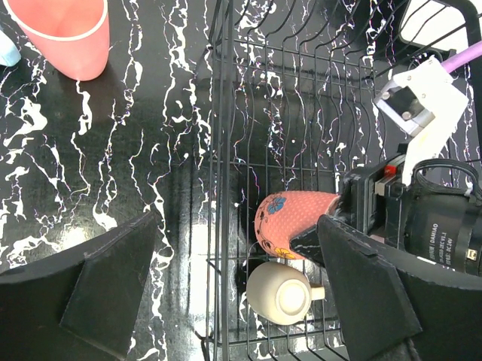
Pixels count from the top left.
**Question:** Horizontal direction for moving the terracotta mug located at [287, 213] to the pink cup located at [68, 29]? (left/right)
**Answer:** left

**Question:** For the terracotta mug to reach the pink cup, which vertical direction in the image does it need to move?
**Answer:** up

